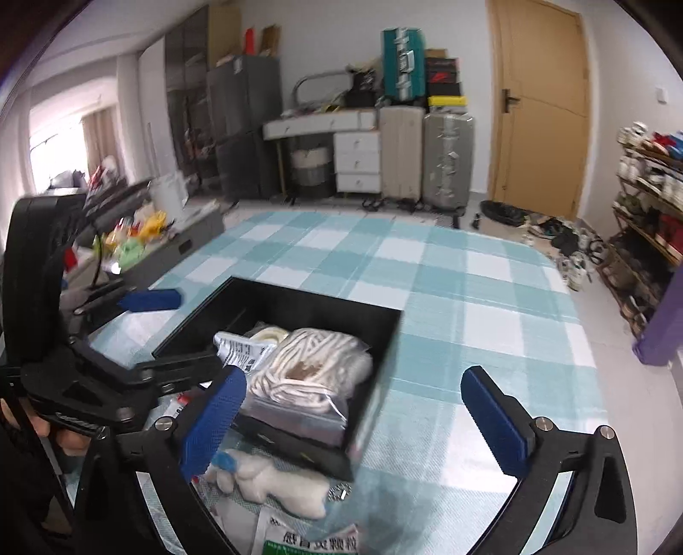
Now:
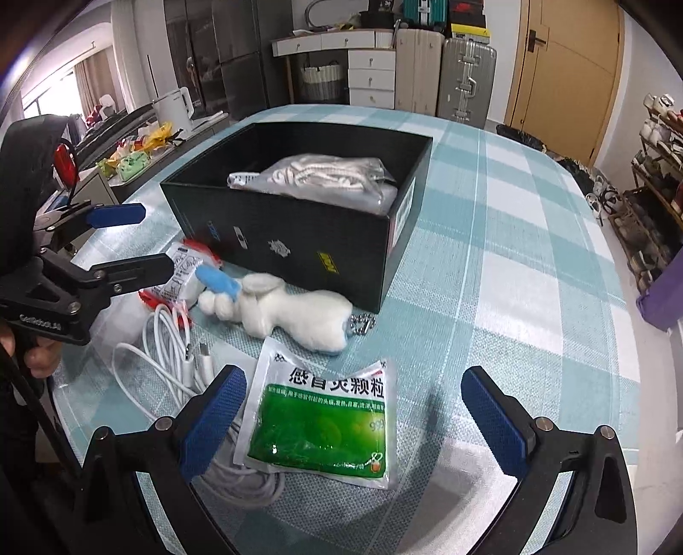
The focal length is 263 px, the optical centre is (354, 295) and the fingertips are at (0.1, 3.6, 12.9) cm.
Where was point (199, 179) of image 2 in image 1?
[186, 347]
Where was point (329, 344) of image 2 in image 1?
[312, 515]
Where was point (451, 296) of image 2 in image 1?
[419, 461]
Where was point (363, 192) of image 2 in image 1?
[329, 412]
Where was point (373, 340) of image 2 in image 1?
[349, 504]
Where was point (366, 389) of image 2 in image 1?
[341, 546]
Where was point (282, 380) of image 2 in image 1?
[277, 539]
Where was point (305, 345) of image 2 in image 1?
[293, 512]
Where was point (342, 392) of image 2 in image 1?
[322, 550]
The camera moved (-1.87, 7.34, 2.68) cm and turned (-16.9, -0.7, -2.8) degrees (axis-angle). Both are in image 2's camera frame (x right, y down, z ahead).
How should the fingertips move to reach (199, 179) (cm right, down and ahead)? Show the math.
Same point in image 1: (186, 347)
Lens distortion: too large to triangulate
Depth ≈ 17.4 cm
Right of the camera ≈ -12.9 cm
Down from the camera ≈ -9.6 cm
From the fingertips = (right, down, depth) − fingertips = (-12.9, -9.6, 17.4) − (0.1, 3.6, 12.9) = (-13.0, -13.2, 4.5) cm
Between the fingers? no
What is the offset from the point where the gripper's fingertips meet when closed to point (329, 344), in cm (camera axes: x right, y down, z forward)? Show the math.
Same point in image 1: (312, 515)
Lens distortion: too large to triangulate
Depth ≈ 13.4 cm
Right of the camera = (x − centre x) × depth / focal length = (329 − 354) × 13.4 / 263 = -1.3 cm
Down from the camera = (y − centre y) × depth / focal length = (344 − 295) × 13.4 / 263 = 2.5 cm
From the fingertips = (right, down, depth) − fingertips = (-1.3, 2.5, 13.4) − (0.1, 3.6, 12.9) = (-1.4, -1.1, 0.5) cm
Between the fingers? maybe
